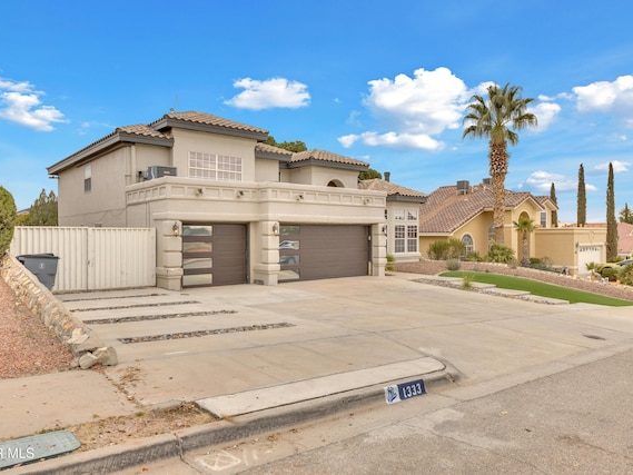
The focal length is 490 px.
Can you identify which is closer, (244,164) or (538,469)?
(538,469)

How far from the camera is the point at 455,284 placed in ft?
64.9

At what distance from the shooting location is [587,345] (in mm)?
10319

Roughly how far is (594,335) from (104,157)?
64.6 feet

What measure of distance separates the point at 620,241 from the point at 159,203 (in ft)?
189

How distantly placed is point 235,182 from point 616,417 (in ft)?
48.0

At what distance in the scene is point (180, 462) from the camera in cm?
443

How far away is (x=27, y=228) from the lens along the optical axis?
48.8 feet

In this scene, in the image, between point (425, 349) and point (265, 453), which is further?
point (425, 349)

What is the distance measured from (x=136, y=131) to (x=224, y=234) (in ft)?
18.3

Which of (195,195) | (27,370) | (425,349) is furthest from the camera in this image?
(195,195)

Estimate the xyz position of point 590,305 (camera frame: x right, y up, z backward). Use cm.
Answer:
(942, -234, -1697)

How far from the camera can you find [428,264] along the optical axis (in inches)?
1112

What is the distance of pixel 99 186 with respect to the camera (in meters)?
21.9

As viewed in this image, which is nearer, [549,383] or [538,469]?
[538,469]

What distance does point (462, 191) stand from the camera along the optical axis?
4310cm

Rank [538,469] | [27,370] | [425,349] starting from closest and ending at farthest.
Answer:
[538,469]
[27,370]
[425,349]

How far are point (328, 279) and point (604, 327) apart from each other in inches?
429

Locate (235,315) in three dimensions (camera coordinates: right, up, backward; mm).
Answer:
(-1963, -1882, -11844)

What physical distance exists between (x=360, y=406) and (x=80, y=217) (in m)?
21.9

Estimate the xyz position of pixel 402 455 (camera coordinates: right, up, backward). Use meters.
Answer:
(0.80, -2.04, -4.60)

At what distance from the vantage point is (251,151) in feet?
73.1

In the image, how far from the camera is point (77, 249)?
15666 millimetres
